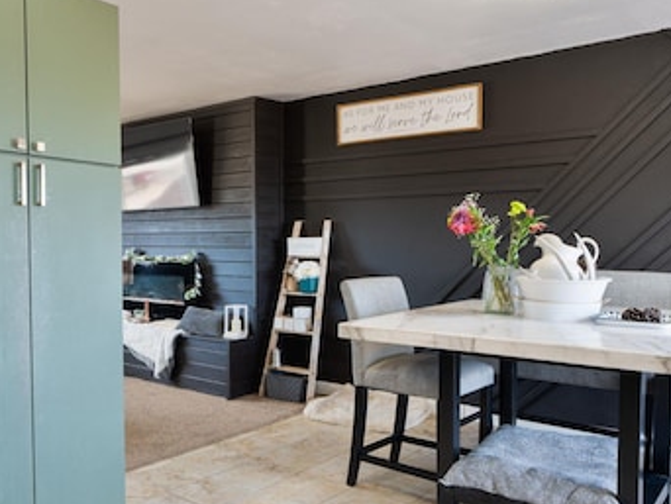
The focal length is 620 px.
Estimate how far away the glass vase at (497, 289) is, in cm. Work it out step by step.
Edges: (499, 264), (499, 313)
True span ≈ 22.6 cm
Apparent span = 313 − 264 = 49 px
Depth = focal length × true span / apparent span = 620 × 22.6 / 49 = 286.0 cm
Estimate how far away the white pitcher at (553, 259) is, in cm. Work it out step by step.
Edges: (529, 268), (583, 268)
True span ≈ 23.0 cm
Apparent span = 583 − 529 = 54 px
Depth = focal length × true span / apparent span = 620 × 23.0 / 54 = 264.1 cm
